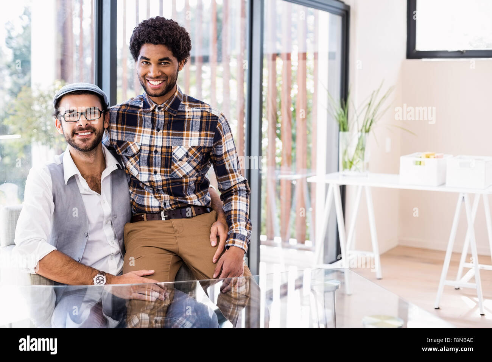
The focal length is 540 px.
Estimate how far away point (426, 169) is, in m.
3.209
